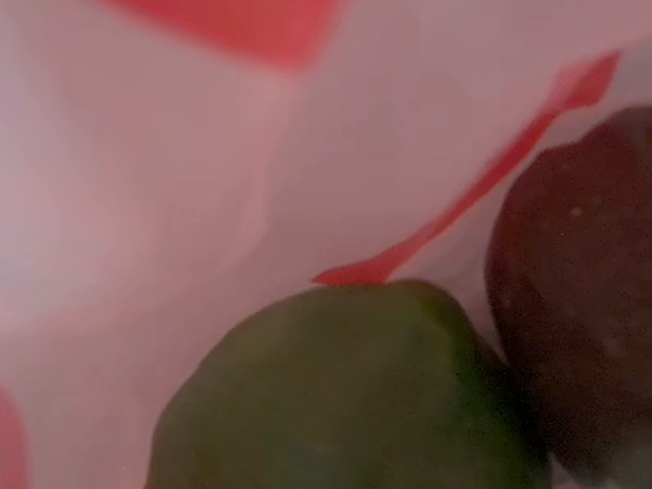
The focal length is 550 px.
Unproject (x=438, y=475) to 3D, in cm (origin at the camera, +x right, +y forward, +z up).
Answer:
(1.7, 8.0, -3.2)

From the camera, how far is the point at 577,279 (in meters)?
0.072

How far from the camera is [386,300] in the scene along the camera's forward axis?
9.2 centimetres

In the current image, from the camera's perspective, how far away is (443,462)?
80 mm

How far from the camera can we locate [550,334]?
0.248 ft

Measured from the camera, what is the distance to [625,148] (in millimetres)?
73

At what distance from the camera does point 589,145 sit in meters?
0.078

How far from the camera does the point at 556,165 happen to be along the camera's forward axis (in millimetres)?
81

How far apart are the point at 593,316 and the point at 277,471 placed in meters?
0.049

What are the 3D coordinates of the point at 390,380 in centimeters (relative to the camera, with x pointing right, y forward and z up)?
(1.0, 8.2, -1.9)

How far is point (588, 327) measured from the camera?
0.232 ft

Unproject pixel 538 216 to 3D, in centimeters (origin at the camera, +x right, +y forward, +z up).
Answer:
(3.1, 7.8, 0.4)

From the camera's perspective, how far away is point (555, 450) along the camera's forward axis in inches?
3.28
